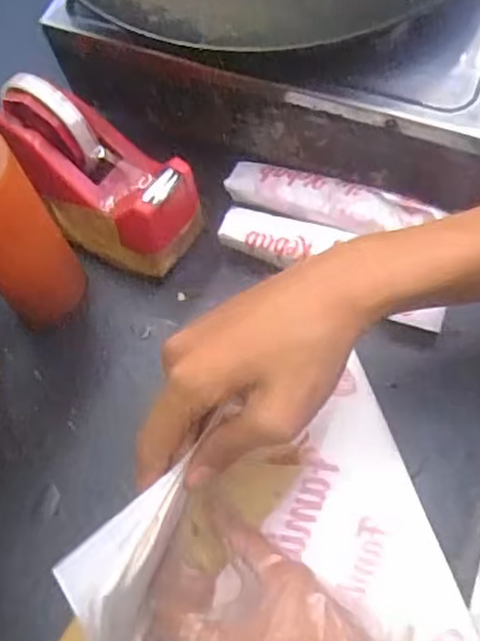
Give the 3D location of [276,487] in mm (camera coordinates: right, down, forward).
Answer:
(21, 100, 451)

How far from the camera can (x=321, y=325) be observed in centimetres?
37.0

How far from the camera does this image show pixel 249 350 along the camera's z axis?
0.369 m

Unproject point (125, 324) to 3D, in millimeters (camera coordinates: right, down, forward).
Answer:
(-84, 2, 525)

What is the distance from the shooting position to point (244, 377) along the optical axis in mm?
367

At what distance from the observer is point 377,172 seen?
0.503 meters

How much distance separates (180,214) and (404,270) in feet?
0.561

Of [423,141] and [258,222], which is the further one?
[258,222]

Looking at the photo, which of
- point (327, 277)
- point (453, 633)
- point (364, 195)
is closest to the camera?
point (327, 277)

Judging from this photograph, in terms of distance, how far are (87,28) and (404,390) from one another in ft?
1.108

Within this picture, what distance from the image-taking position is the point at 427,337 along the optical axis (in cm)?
50.8

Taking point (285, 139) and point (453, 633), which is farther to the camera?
point (285, 139)

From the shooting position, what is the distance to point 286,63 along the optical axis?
455 millimetres

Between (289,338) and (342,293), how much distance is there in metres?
0.036

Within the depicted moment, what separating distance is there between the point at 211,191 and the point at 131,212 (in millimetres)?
99

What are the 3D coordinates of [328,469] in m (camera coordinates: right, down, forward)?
(0.056, 0.094, 0.476)

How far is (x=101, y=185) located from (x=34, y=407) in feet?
0.550

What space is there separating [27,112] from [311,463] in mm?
304

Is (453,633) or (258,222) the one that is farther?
(258,222)

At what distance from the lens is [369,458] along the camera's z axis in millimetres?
476

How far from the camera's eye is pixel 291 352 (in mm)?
368

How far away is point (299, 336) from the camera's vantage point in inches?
14.56

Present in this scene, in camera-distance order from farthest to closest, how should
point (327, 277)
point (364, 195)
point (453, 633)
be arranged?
point (364, 195)
point (453, 633)
point (327, 277)
